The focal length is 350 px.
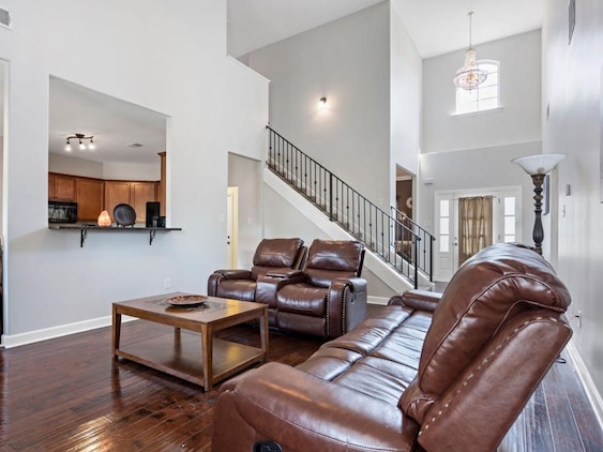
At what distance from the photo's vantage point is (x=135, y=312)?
2643 millimetres

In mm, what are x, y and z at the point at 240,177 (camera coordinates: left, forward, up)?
(1202, 6932, 959)

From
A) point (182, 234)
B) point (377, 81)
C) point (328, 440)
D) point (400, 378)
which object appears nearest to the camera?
point (328, 440)

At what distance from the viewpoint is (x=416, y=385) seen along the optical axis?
1052 millimetres

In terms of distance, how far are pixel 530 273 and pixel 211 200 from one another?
4.69m

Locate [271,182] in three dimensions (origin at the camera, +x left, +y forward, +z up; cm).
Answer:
(55, 643, 79)

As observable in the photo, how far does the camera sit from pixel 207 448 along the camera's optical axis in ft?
5.59

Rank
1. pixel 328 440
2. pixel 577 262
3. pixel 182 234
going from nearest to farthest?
pixel 328 440 → pixel 577 262 → pixel 182 234

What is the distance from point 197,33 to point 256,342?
4.26 meters

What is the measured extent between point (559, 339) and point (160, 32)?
5113 mm

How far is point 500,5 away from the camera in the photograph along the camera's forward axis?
6658mm

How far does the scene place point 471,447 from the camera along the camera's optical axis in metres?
0.87

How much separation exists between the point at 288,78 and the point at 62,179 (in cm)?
527

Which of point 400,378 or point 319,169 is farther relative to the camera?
point 319,169

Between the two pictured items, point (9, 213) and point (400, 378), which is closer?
point (400, 378)

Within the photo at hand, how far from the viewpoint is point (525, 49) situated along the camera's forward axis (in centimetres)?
767

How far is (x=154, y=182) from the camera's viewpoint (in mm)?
8683

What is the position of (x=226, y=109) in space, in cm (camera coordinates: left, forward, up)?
(116, 547, 180)

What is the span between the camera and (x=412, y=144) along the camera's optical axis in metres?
7.96

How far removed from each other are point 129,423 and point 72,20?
385 cm

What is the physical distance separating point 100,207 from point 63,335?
5.46 m

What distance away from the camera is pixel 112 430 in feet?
6.07

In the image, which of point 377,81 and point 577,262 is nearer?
point 577,262
